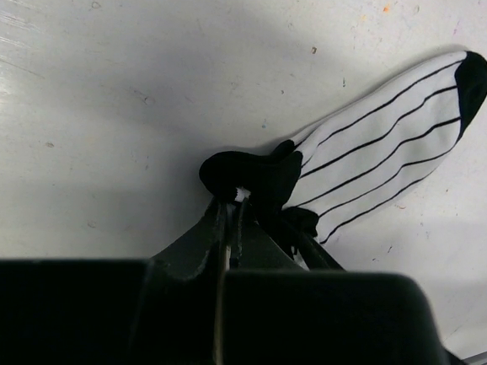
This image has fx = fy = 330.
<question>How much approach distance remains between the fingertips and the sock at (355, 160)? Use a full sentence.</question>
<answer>The sock at (355, 160) lies ahead of the gripper tips, along the gripper axis, by 0.039 meters.</answer>
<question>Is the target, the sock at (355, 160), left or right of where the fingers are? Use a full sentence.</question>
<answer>Relative to the end effector, the sock at (355, 160) falls on the right.</answer>
